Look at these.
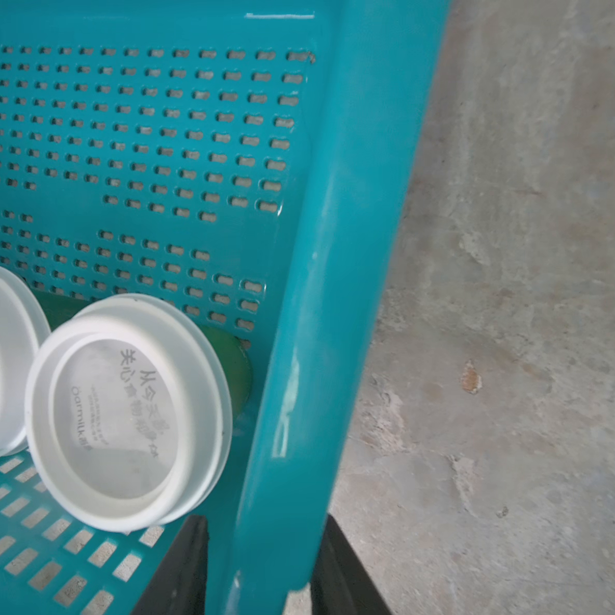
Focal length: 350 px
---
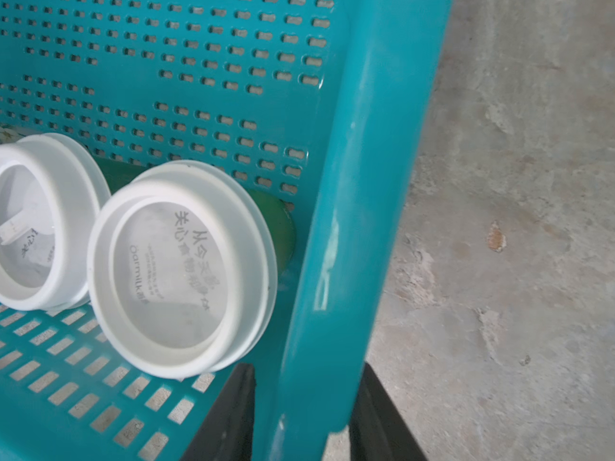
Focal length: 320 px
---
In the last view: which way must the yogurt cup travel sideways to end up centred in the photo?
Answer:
right
